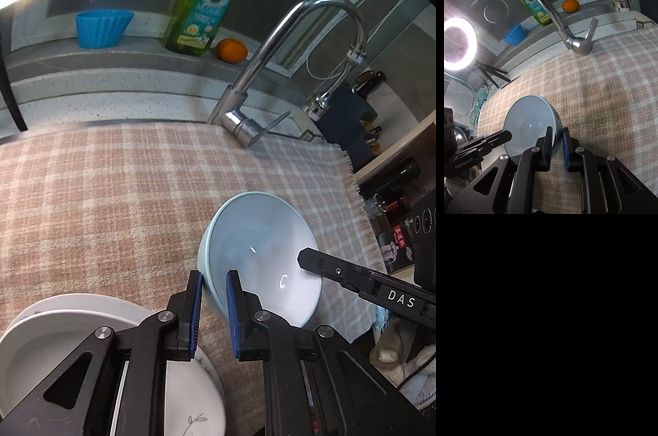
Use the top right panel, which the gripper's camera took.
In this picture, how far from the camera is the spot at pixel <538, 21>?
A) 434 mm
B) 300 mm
B
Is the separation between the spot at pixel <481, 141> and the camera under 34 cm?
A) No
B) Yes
B
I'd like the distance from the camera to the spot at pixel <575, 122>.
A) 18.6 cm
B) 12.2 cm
A
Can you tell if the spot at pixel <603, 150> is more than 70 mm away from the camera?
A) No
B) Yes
B
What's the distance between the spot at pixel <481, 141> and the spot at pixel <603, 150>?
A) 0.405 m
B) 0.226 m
B
